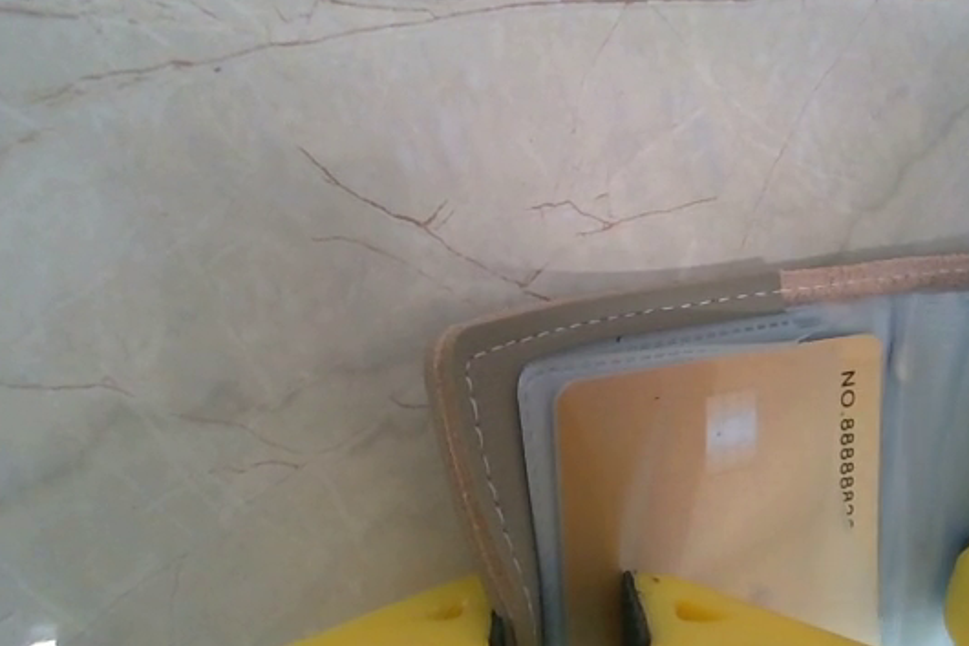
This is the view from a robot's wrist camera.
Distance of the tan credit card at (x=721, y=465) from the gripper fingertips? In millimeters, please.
The fingertips are 29 millimetres from the tan credit card at (x=721, y=465).
